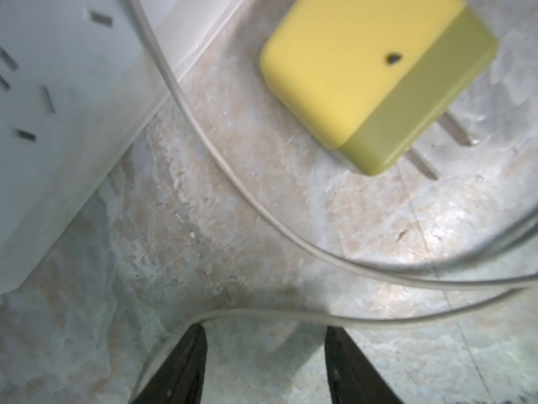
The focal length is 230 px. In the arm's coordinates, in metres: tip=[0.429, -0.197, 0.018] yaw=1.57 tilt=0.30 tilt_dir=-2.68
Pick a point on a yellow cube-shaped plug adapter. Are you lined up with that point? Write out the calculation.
Yellow cube-shaped plug adapter: pixel (368, 64)
Going straight down, the gripper lands at: (267, 317)
Gap right in the picture ≈ 0.030 m
Gap up in the picture ≈ 0.091 m
Picture right, in the arm's axes = (cos(yaw), sin(yaw)) = (cos(1.57), sin(1.57)) = (0.001, 1.000)
Picture up, in the arm's axes = (-sin(yaw), cos(yaw)) = (-1.000, 0.001)
Move = gap right × picture right + gap up × picture up = 0.030 × (0.001, 1.000) + 0.091 × (-1.000, 0.001) = (-0.091, 0.030) m
New position = tip + move = (0.429, -0.197) + (-0.091, 0.030) = (0.338, -0.167) m
Length of the move = √((-0.091)² + 0.030²) = 0.096 m
Lined up (within 0.02 m)? 0.096 ≥ 0.02, so no
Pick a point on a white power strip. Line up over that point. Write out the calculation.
White power strip: pixel (57, 91)
Going straight down, the gripper lands at: (267, 317)
Gap right in the picture ≈ -0.061 m
Gap up in the picture ≈ 0.086 m
Picture right, in the arm's axes = (cos(yaw), sin(yaw)) = (cos(1.57), sin(1.57)) = (0.001, 1.000)
Picture up, in the arm's axes = (-sin(yaw), cos(yaw)) = (-1.000, 0.001)
Move = gap right × picture right + gap up × picture up = -0.061 × (0.001, 1.000) + 0.086 × (-1.000, 0.001) = (-0.086, -0.061) m
New position = tip + move = (0.429, -0.197) + (-0.086, -0.061) = (0.343, -0.258) m
Length of the move = √((-0.086)² + (-0.061)²) = 0.105 m
Lined up to begin with (within 0.02 m)? 0.105 ≥ 0.02, so no
